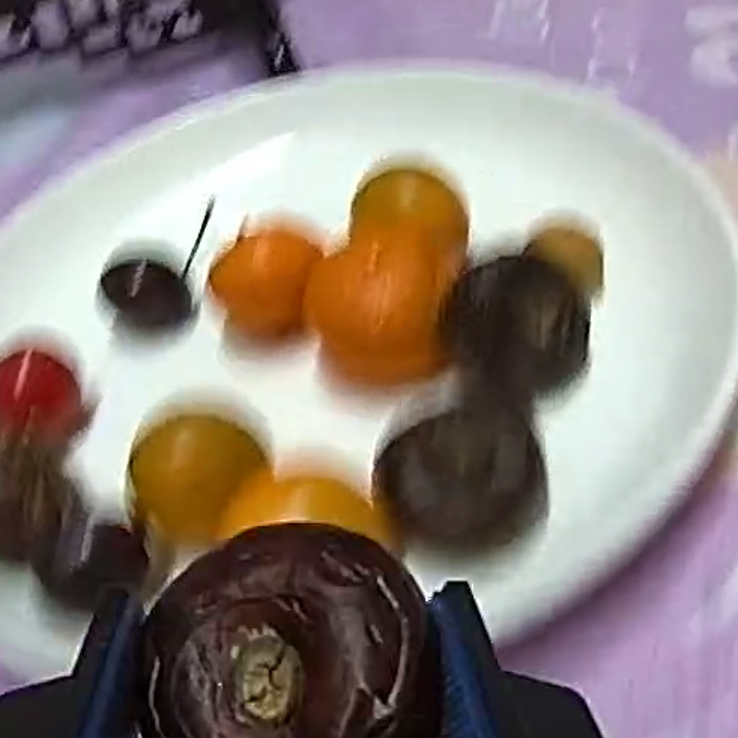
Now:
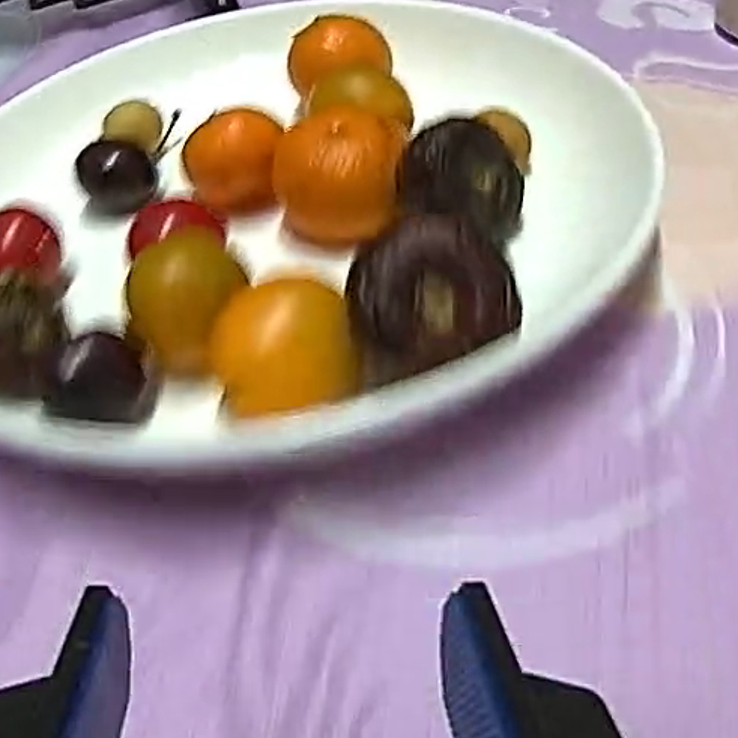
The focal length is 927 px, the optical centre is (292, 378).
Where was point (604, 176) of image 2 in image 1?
[683, 305]
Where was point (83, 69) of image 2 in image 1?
[117, 160]
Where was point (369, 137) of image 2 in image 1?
[410, 271]
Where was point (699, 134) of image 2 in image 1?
out of view
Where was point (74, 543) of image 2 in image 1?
out of view
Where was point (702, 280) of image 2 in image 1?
out of view
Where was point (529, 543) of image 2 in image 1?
out of view
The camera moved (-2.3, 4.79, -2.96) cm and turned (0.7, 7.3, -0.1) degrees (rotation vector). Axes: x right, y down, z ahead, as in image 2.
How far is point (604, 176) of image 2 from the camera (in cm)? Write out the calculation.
Same point in image 1: (683, 305)
Lens distortion: too large to triangulate
Estimated depth ≈ 27.4 cm
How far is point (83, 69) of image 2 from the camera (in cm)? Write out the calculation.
Same point in image 1: (117, 160)
Lens distortion: too large to triangulate
Estimated depth ≈ 36.8 cm
